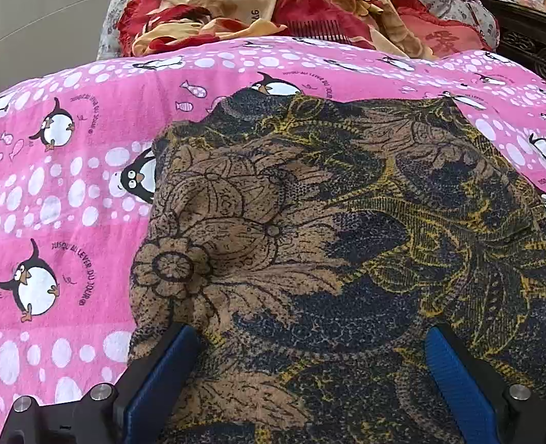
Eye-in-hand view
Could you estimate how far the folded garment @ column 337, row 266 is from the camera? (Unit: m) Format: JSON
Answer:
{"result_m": 0.131}
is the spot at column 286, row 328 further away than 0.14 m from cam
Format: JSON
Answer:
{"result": false}
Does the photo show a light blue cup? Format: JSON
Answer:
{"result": false}
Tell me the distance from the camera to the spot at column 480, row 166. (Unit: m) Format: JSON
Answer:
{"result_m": 0.147}
